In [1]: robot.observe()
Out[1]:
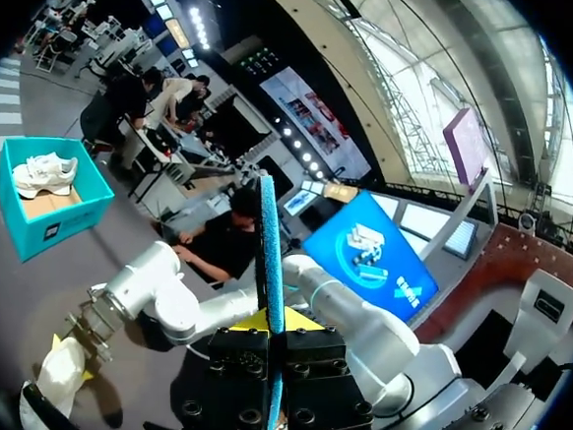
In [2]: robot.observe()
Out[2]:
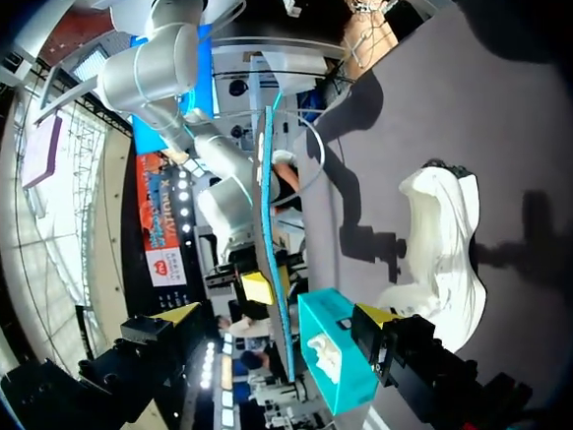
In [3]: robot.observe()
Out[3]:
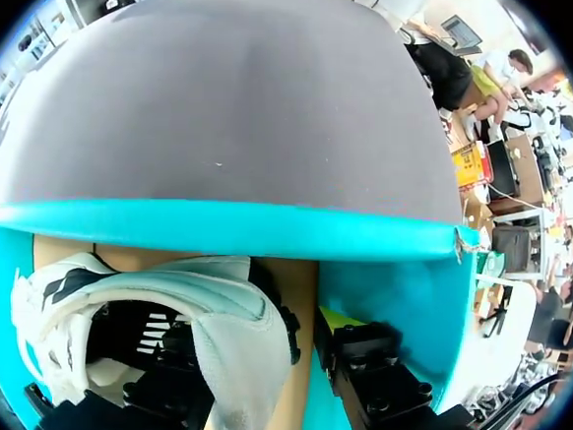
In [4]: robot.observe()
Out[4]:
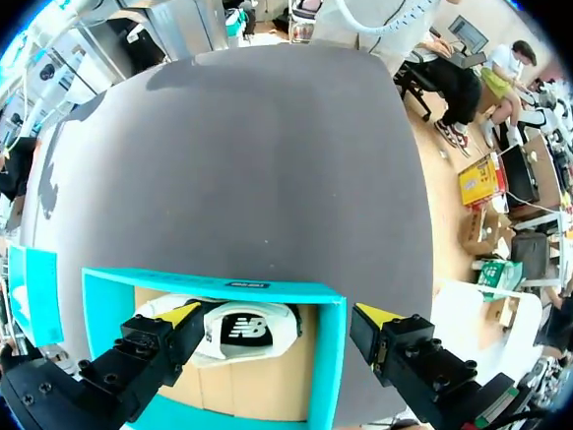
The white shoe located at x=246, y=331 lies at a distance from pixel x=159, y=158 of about 0.39 metres.
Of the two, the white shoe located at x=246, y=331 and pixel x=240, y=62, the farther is pixel x=240, y=62.
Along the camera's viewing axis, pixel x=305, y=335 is 0.30 metres out.
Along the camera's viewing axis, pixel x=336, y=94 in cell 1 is 5.29 metres out.
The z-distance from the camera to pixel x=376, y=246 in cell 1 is 1.42 metres.
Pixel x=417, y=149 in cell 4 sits 0.39 metres from the camera.
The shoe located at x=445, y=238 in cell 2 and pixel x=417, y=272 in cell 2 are 0.06 metres apart.
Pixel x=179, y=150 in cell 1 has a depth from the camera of 2.51 metres.
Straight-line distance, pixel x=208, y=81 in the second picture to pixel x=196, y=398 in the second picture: 7.24 metres.
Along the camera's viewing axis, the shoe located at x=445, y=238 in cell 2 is 0.19 metres out.
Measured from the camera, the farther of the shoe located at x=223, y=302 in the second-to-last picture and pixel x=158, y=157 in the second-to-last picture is pixel x=158, y=157 in the second-to-last picture.
